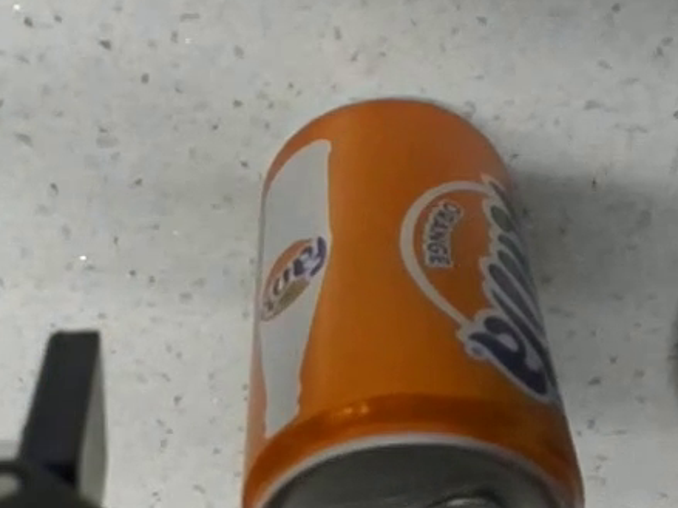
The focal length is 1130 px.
[request] i need the depth for the spot at column 93, row 312
Use inches. Answer in JSON.
[reply] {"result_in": 11.5}
[request] What's the 3D distance the spot at column 133, row 470 to the spot at column 232, row 76, in inches? Answer in JSON.
[reply] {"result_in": 5.3}
[request] how far away is the spot at column 400, row 411 from the camera in this shot
Use inches. Answer in JSON.
[reply] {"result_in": 7.0}
[request] distance from camera to the spot at column 181, row 67, in inches? Answer in JSON.
[reply] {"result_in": 9.8}
